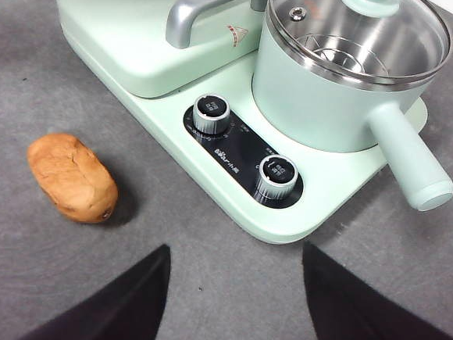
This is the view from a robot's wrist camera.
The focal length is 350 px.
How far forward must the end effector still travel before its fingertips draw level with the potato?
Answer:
Around 17.1 cm
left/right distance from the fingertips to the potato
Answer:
Left: 13.9 cm
